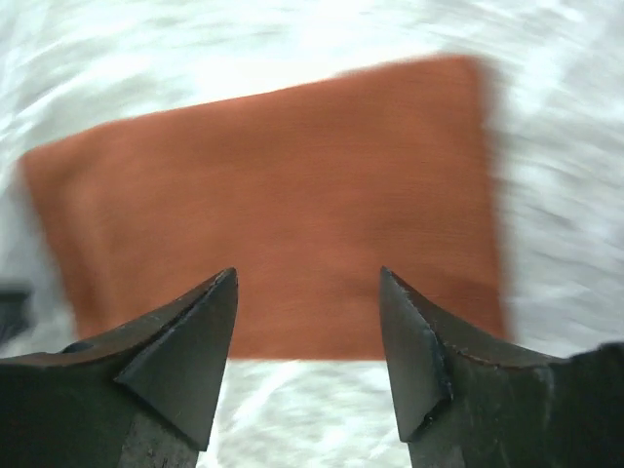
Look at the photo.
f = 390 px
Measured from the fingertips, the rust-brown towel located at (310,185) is eighty-one millimetres away.
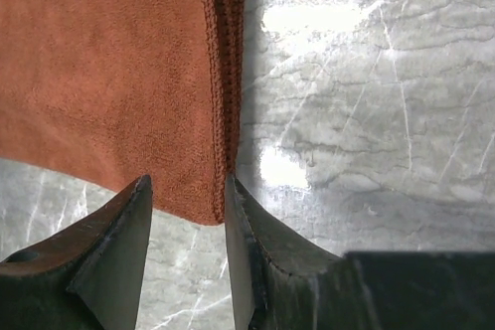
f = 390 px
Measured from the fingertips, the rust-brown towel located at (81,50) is one hundred twenty-eight millimetres away.
